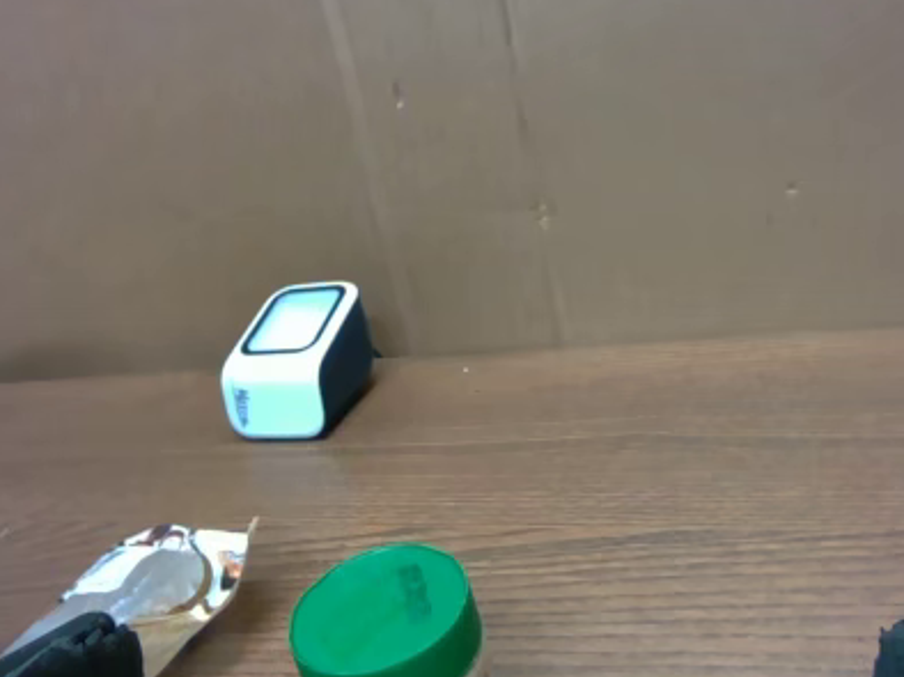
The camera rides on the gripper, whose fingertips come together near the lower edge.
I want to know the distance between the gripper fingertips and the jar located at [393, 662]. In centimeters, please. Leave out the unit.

16.0

